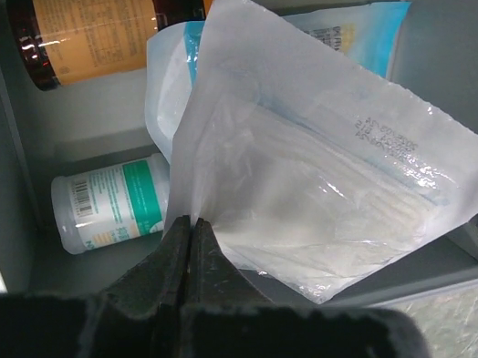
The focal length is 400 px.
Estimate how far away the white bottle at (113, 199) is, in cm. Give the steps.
Actual size ≈ 4.1 cm
Opposite edges: (106, 168), (123, 240)
Apparent size = sqrt((123 - 106)^2 + (240 - 168)^2) = 74 px
Distance from the camera = focal length * actual size / apparent size = 400 * 4.1 / 74 = 22.2 cm
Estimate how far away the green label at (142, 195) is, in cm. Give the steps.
Actual size ≈ 4.0 cm
Opposite edges: (133, 162), (152, 231)
Apparent size = sqrt((152 - 133)^2 + (231 - 162)^2) = 72 px
Distance from the camera = focal length * actual size / apparent size = 400 * 4.0 / 72 = 22.2 cm
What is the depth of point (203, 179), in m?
0.140
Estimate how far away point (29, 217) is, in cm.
22.9
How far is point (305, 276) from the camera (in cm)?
15.9
